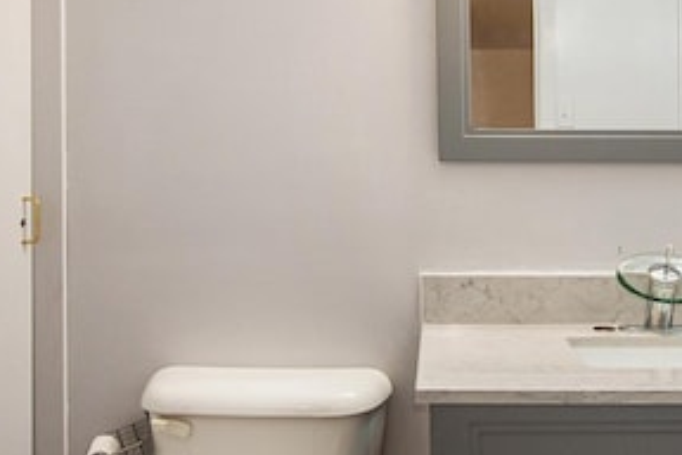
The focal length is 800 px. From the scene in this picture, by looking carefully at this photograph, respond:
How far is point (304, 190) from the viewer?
175cm

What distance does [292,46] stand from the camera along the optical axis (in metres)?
1.73

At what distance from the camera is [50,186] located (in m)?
1.80

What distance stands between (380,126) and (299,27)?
276mm

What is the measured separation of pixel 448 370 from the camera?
4.33ft

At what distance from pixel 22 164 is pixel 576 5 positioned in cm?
121

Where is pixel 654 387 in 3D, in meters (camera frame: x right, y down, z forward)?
(0.47, 0.24, 1.17)

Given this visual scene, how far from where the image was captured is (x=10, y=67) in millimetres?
1712

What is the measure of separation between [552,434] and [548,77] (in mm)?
774

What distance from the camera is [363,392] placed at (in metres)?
1.61

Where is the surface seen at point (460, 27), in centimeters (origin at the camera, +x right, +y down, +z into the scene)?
(25, -42, 165)

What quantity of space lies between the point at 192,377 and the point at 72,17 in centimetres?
81

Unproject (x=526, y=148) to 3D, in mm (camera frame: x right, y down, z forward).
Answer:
(397, -169, 1657)

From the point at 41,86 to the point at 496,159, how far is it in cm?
98

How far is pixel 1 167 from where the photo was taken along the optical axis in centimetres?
169

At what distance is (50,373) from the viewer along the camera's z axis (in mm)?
1836

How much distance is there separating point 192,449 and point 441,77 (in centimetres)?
89

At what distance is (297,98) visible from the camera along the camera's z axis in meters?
1.74
